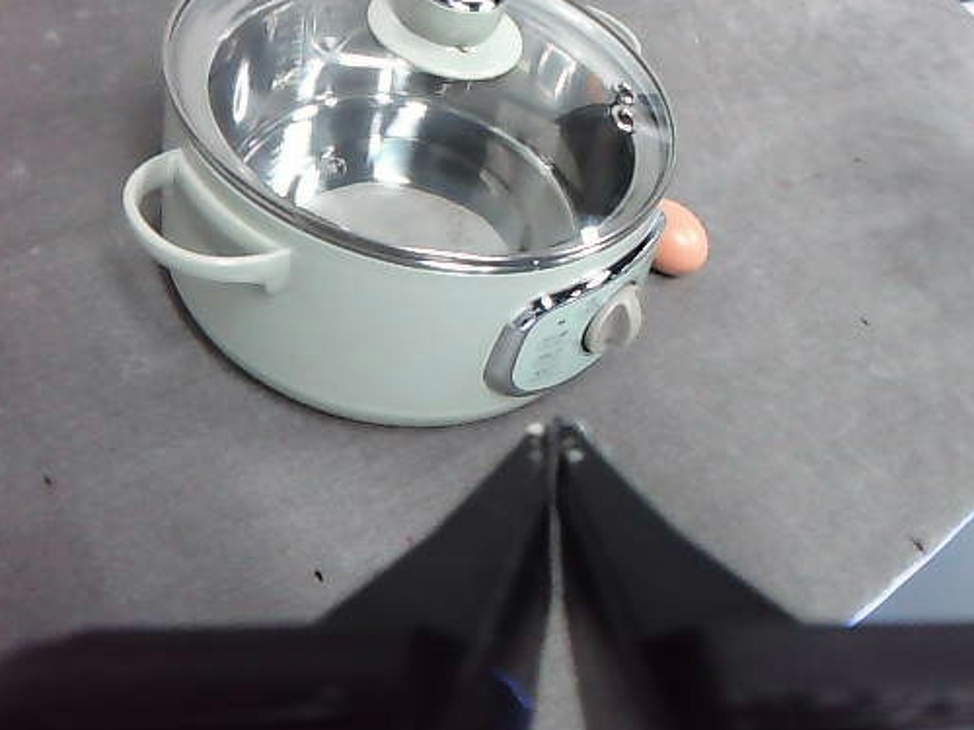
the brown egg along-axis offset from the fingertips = 41.4 centimeters
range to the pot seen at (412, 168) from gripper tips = 41.7 centimeters
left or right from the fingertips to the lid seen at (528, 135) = left
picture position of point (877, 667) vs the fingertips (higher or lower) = lower
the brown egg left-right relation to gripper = right
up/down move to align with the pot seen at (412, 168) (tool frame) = down by 5.2 centimeters
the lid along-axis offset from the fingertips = 40.2 centimeters
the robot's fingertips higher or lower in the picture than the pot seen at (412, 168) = lower
